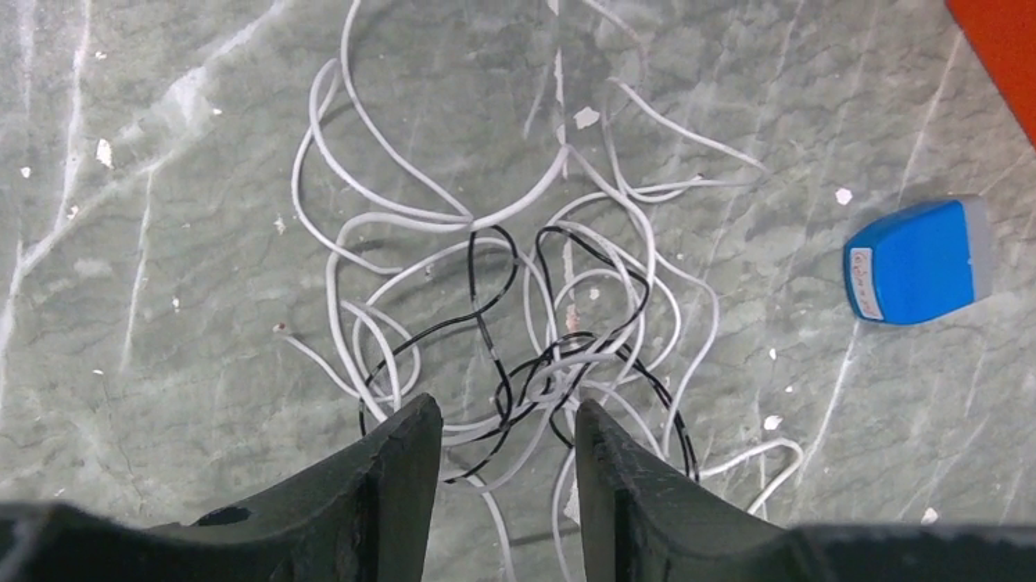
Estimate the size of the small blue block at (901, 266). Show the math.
Actual size: about 5.8 cm
Endpoints: (845, 280), (991, 246)
Apparent size = sqrt((991 - 845)^2 + (280 - 246)^2) = 150 px
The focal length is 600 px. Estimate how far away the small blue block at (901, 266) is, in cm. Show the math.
Depth = focal length * actual size / apparent size = 600 * 5.8 / 150 = 23.2 cm
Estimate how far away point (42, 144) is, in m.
0.162
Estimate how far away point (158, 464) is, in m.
0.183
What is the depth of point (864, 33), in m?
0.227
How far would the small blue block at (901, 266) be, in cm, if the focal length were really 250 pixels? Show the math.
Depth = focal length * actual size / apparent size = 250 * 5.8 / 150 = 9.7 cm
